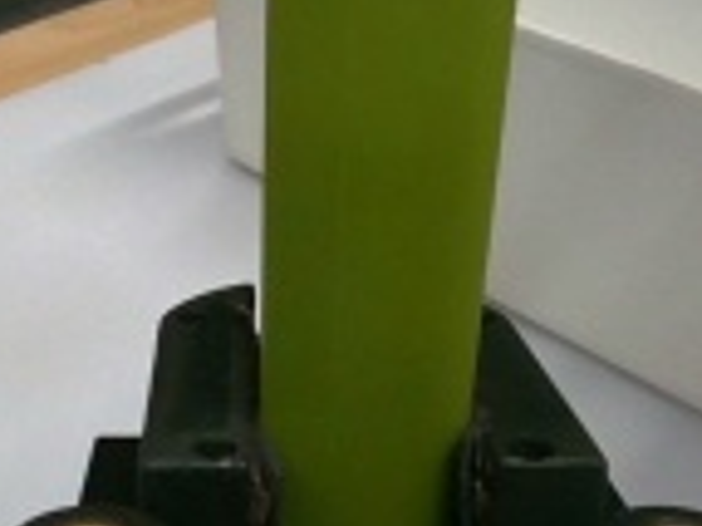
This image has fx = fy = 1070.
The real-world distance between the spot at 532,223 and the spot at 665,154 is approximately 5.0 centimetres.
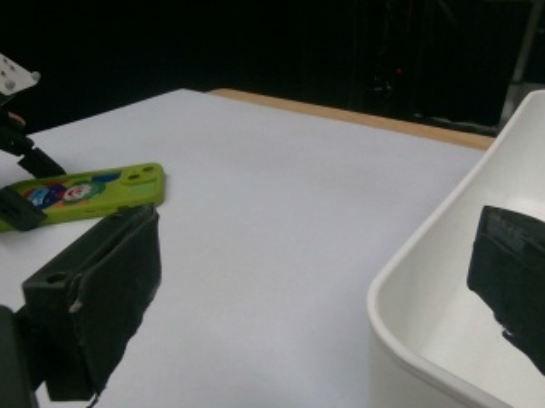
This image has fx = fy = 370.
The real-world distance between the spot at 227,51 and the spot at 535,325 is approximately 171.5 centimetres.
